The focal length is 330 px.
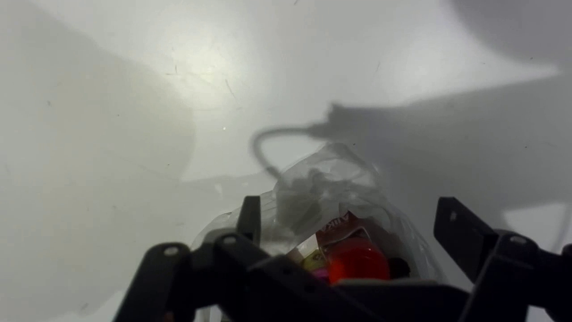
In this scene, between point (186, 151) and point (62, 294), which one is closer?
point (186, 151)

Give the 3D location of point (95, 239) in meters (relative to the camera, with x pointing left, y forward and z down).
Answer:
(0.200, 0.342, 0.080)

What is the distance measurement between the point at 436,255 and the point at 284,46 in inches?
10.28

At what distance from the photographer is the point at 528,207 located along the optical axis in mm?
339

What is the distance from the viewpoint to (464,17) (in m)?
0.301

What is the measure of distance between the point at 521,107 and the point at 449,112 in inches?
2.71

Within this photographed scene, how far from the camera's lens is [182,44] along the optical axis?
1.000 feet

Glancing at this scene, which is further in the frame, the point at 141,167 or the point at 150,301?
the point at 141,167

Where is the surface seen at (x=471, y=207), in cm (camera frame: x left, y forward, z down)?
(-19.1, 33.9, 4.6)

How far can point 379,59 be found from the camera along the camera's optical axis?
0.309 m

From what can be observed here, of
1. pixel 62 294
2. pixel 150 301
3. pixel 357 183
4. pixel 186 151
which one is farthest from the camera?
pixel 62 294

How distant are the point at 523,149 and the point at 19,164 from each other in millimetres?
501

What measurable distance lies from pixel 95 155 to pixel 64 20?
0.126 m

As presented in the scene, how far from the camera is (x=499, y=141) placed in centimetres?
32.5

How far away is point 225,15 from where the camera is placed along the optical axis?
300 millimetres

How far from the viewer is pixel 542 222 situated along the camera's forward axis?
0.342m

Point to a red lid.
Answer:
(357, 259)

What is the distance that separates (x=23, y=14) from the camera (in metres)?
0.299
